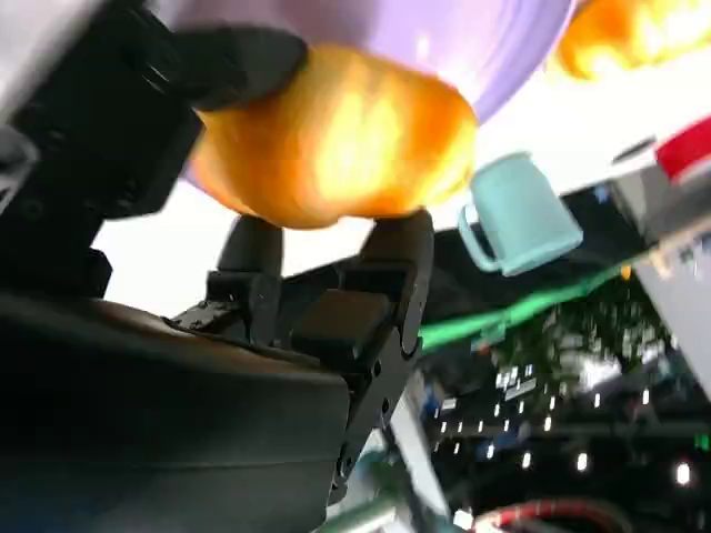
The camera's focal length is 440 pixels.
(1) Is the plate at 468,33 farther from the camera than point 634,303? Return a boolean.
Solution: false
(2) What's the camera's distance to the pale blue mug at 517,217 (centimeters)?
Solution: approximately 39.3 cm
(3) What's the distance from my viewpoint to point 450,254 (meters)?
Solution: approximately 0.899 m
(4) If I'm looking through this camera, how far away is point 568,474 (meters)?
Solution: approximately 4.488 m
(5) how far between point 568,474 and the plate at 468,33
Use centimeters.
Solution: approximately 528.4 cm
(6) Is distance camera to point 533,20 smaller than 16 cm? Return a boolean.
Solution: false
